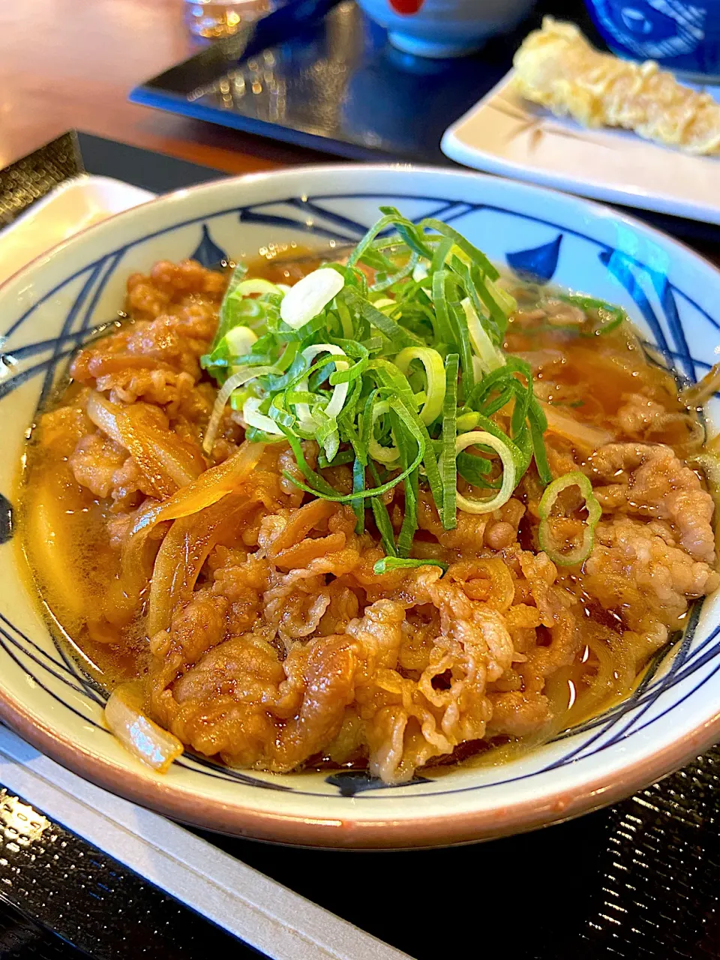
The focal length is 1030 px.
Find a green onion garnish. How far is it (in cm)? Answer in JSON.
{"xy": [389, 376], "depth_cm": 23.7}
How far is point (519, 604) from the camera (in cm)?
22.0
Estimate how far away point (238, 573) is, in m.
0.224
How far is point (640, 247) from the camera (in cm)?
28.7
